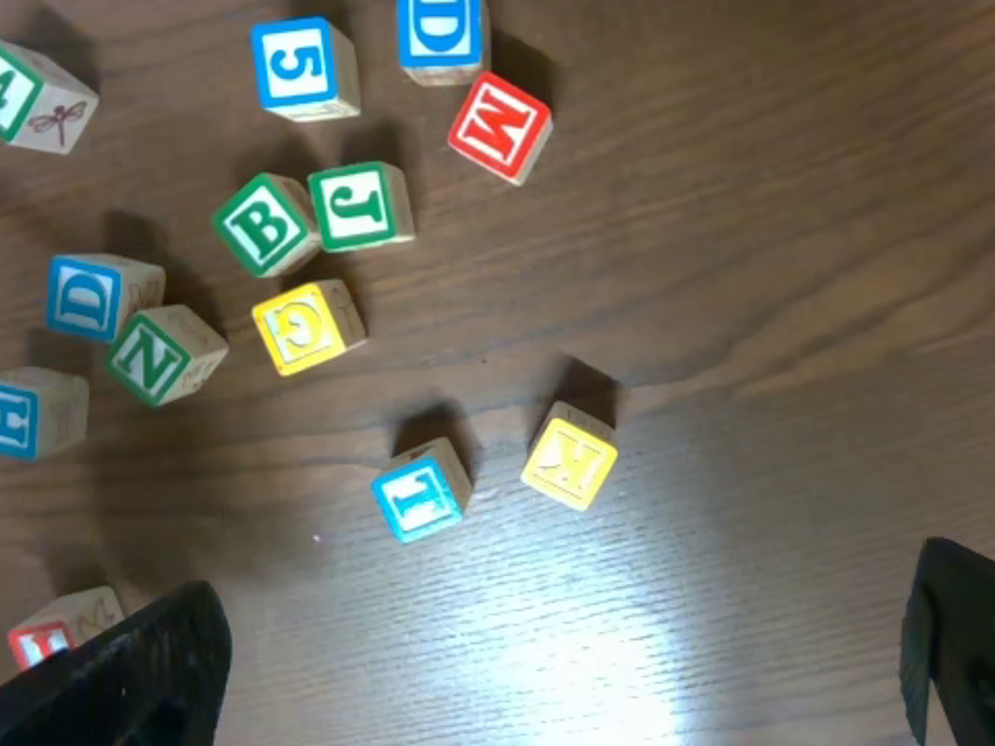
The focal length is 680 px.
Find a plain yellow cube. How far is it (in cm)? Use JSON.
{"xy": [575, 456], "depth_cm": 27.2}
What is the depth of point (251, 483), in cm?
31.4
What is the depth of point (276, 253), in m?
0.264
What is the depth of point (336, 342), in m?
0.269
